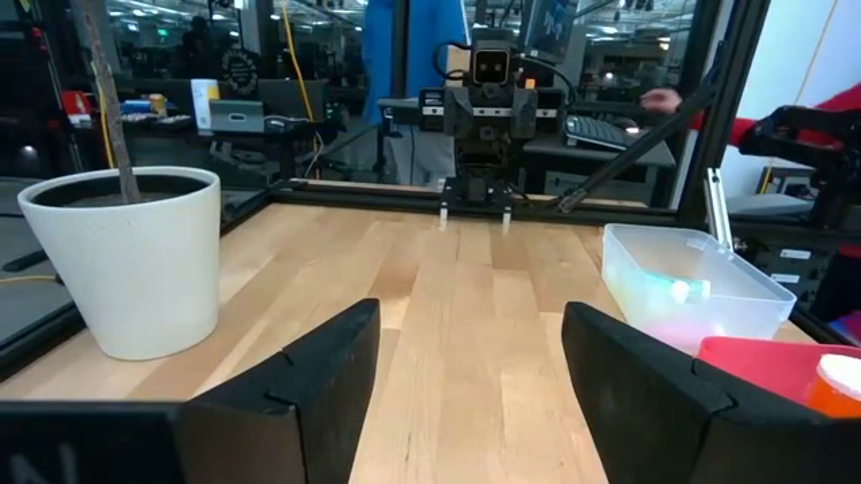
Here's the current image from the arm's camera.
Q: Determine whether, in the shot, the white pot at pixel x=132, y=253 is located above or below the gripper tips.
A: above
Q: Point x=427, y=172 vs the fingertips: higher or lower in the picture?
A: higher
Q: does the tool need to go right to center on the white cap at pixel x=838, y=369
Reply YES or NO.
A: YES
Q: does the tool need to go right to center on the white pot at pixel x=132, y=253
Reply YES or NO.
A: NO
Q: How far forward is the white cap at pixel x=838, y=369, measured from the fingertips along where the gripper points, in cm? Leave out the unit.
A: 14.3
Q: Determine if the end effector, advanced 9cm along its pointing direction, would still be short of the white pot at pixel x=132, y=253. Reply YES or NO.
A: YES
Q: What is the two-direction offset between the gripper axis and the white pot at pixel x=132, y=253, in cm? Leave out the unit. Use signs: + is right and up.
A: (-23.4, -5.8)
